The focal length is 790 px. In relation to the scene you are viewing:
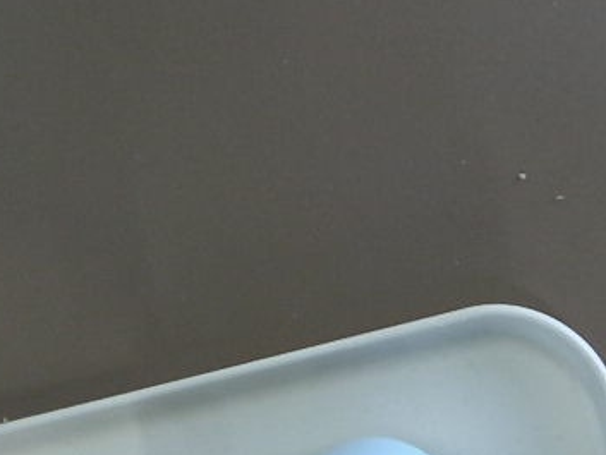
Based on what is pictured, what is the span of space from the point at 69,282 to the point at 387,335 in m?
0.11

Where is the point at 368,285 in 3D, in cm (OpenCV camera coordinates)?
(2.1, 1.9, 25.4)

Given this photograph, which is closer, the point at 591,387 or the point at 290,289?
the point at 591,387

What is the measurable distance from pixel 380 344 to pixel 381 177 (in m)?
0.05

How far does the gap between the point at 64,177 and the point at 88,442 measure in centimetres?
8.9

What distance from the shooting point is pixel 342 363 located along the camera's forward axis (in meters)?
0.25

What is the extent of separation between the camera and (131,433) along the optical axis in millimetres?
271

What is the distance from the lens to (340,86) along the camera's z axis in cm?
25.5

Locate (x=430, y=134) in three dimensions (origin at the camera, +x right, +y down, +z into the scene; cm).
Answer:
(4.0, -2.9, 24.8)

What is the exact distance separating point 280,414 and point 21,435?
90 millimetres

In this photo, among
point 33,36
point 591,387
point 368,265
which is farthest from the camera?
point 33,36

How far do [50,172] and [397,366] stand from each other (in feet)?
0.45

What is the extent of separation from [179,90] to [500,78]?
0.11 meters

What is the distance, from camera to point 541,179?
240 millimetres

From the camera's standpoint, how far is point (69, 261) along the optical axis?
0.28 m

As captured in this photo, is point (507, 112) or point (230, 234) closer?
point (507, 112)

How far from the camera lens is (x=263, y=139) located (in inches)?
10.31

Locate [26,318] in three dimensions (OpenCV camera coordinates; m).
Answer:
(-0.095, 0.031, 0.283)

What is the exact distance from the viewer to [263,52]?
0.859 ft

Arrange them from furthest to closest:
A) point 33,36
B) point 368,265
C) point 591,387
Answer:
point 33,36
point 368,265
point 591,387

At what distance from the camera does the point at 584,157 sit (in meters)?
0.24

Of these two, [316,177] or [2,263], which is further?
[2,263]

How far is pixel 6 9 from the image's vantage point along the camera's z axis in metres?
0.28
